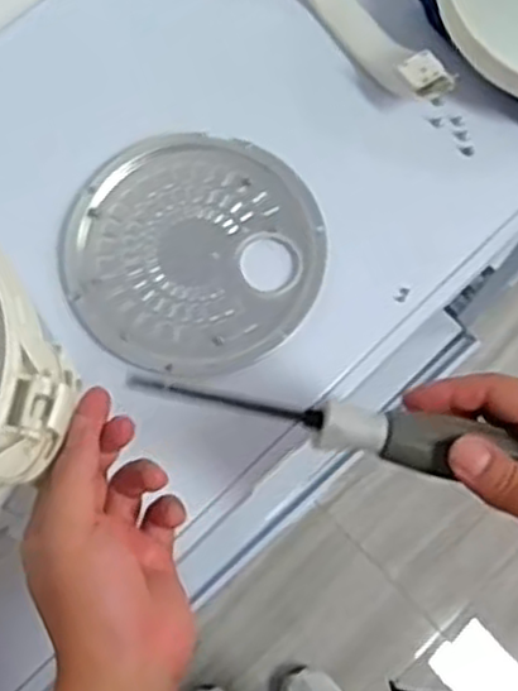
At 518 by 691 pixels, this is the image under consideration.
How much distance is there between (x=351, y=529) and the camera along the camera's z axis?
5.061 feet

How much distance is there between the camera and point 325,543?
154.7 centimetres

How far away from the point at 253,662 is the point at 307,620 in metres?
0.114

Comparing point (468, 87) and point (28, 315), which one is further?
point (468, 87)

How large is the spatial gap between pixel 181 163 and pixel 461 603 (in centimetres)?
109.0

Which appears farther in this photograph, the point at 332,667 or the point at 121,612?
the point at 332,667

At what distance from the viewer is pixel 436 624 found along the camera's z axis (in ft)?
5.018

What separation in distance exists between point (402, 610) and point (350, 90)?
3.498ft

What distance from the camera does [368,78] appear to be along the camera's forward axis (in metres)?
0.697

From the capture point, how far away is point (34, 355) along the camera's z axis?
1.402ft

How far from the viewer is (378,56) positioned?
695mm

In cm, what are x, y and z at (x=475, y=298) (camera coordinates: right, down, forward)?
(37.4, -8.4, 158.7)

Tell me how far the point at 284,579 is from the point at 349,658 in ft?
0.542

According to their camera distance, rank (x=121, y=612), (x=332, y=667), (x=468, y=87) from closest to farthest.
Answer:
(x=121, y=612)
(x=468, y=87)
(x=332, y=667)

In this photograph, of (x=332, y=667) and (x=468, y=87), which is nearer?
(x=468, y=87)

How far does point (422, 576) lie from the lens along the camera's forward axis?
5.024 feet

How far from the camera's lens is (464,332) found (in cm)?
155.8

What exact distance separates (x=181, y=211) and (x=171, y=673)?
13.81 inches

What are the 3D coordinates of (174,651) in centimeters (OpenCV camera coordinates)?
(-4.0, 14.2, 42.2)

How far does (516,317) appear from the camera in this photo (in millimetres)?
1716

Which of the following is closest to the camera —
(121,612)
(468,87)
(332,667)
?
(121,612)

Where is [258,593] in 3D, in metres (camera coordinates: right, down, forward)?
(-0.005, 0.416, 1.534)

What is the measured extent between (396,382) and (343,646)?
1.499 feet
